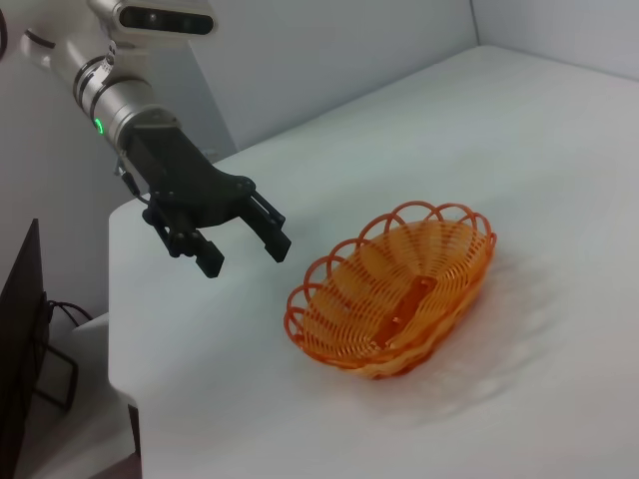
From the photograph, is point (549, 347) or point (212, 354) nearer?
point (549, 347)

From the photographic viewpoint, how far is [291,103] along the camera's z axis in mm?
963

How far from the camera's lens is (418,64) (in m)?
0.998

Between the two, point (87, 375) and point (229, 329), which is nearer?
point (229, 329)

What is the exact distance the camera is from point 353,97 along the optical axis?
3.240 ft

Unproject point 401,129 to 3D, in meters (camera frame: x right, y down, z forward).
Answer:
(0.103, -0.153, 0.828)

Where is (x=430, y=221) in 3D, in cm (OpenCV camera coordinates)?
(9.7, -1.9, 56.1)

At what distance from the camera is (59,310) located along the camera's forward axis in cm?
132.3

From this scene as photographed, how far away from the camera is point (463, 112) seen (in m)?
0.805

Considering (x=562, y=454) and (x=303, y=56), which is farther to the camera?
(x=303, y=56)

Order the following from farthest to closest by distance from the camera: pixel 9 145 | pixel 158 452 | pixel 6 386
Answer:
1. pixel 9 145
2. pixel 6 386
3. pixel 158 452

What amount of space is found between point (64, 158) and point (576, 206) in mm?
982

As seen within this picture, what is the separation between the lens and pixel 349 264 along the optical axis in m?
0.560

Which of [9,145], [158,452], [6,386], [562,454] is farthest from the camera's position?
[9,145]

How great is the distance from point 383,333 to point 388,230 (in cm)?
13.1

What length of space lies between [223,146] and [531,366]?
815 mm

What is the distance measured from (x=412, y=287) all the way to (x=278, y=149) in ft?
1.472

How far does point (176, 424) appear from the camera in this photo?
50.8 centimetres

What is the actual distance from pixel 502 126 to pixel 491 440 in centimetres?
44.4

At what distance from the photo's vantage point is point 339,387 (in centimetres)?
48.1

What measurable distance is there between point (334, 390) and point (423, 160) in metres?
0.351

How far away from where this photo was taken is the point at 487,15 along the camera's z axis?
0.956m

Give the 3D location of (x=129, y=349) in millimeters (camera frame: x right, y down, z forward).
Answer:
(-200, 110, 616)
